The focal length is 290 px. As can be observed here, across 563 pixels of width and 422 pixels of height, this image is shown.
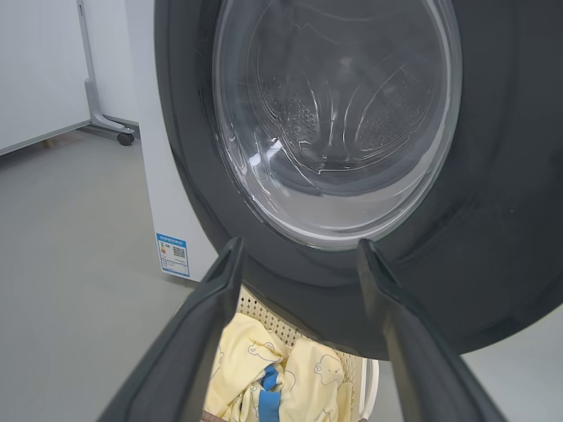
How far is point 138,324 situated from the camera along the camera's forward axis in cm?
58.5

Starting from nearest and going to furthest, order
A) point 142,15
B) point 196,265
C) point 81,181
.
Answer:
point 142,15, point 196,265, point 81,181

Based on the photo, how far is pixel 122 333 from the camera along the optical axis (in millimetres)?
566

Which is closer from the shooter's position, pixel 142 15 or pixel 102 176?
pixel 142 15

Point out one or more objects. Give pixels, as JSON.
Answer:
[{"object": "washing machine", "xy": [172, 176]}]

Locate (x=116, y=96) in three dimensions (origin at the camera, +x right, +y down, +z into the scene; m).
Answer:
(-0.674, -0.469, 1.198)

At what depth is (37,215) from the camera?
2.673 feet

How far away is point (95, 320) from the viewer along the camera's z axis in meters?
0.583

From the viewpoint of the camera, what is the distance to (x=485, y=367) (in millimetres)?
573

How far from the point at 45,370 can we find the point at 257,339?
359mm

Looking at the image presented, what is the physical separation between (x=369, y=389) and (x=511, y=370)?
440 millimetres

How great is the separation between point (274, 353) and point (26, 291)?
0.532 metres

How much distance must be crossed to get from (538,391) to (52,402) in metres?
0.885

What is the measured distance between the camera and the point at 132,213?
0.864 metres

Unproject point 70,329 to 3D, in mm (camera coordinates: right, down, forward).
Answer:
(-397, 223, 563)

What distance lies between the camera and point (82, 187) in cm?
94.4

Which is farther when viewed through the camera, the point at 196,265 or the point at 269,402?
the point at 196,265

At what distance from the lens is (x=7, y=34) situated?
846mm
